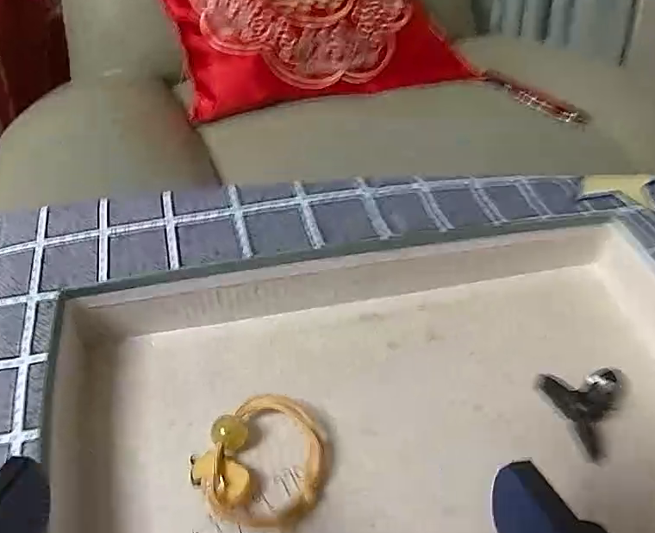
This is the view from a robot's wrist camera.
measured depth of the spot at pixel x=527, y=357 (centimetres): 23.2
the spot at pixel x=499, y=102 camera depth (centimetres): 66.2
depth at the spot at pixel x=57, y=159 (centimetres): 44.4
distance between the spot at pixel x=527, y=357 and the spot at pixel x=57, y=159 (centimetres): 42.7
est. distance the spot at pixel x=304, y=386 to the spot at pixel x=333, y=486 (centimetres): 4.6
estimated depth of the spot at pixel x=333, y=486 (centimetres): 18.1
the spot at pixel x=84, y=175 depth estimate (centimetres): 42.5
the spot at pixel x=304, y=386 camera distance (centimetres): 21.4
